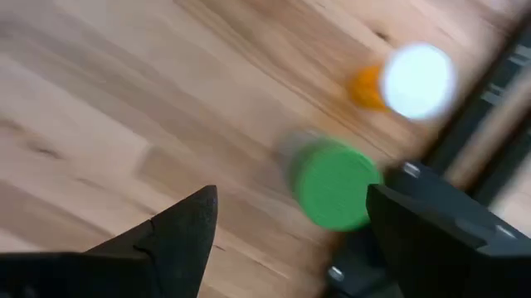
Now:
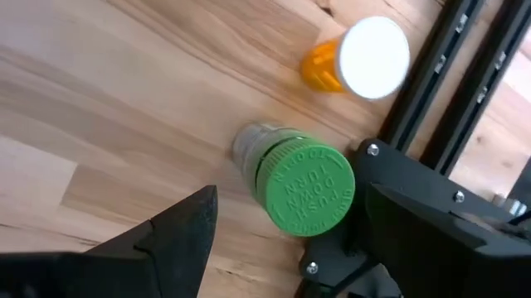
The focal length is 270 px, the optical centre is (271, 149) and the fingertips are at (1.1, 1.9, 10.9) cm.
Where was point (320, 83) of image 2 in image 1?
[365, 100]
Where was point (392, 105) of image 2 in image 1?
[439, 130]
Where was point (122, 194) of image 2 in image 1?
[182, 175]
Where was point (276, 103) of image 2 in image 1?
[322, 114]
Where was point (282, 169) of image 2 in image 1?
[317, 172]
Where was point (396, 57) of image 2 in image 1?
[439, 82]
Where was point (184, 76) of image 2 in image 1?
[246, 82]
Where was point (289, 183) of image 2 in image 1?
[323, 186]
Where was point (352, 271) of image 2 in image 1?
[370, 284]
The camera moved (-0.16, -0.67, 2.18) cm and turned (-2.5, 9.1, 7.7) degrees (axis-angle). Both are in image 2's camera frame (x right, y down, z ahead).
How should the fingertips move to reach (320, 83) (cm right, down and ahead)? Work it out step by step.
Same point in image 1: (365, 100)
Lens distortion: small
Corrected for the turn = (365, 100) rotated by (2.5, -9.1, -7.7) degrees = (312, 81)
Disparity in x = 312 - 320 = -8 px, too small to triangulate
Estimated depth ≈ 19.7 cm
Right of the camera = (x - centre x) · depth / focal length = (320 - 271) · 19.7 / 270 = 3.6 cm
Down from the camera = (y - centre y) · depth / focal length = (83 - 149) · 19.7 / 270 = -4.8 cm
Offset = (right, down, depth) - fingertips = (3.6, -4.8, 19.7) - (1.1, 1.9, 10.9) = (2.5, -6.7, 8.8) cm
Would the fingertips close on that exact spot? no
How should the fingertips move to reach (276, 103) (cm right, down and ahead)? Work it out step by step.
Same point in image 1: (322, 114)
Lens distortion: small
Corrected for the turn = (322, 114) rotated by (2.5, -9.1, -7.7) degrees = (273, 99)
Disparity in y = 99 - 103 = -4 px, too small to triangulate
Estimated depth ≈ 20.6 cm
Right of the camera = (x - centre x) · depth / focal length = (276 - 271) · 20.6 / 270 = 0.4 cm
Down from the camera = (y - centre y) · depth / focal length = (103 - 149) · 20.6 / 270 = -3.5 cm
Offset = (right, down, depth) - fingertips = (0.4, -3.5, 20.6) - (1.1, 1.9, 10.9) = (-0.7, -5.4, 9.7) cm
Would the fingertips close on that exact spot? no
